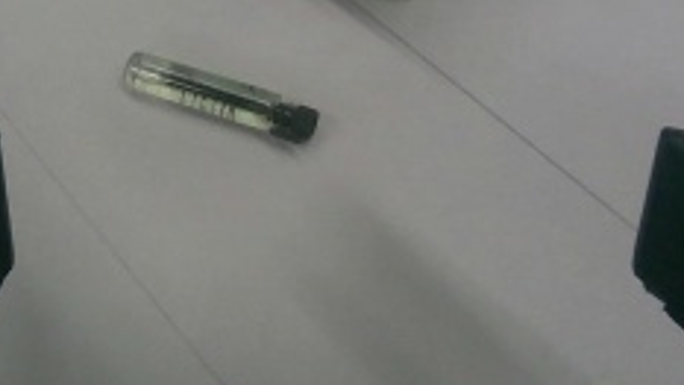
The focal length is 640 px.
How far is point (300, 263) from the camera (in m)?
0.152
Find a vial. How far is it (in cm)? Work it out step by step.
Pixel: (224, 98)
Opposite edges: (126, 66), (316, 128)
Apparent size = sqrt((316 - 126)^2 + (128 - 66)^2) = 200 px
True size: about 5.4 cm
Distance = focal length * true size / apparent size = 640 * 5.4 / 200 = 17.3 cm
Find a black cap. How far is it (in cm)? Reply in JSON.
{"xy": [295, 119], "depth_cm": 15.8}
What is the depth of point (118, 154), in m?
0.169
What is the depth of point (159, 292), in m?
0.153
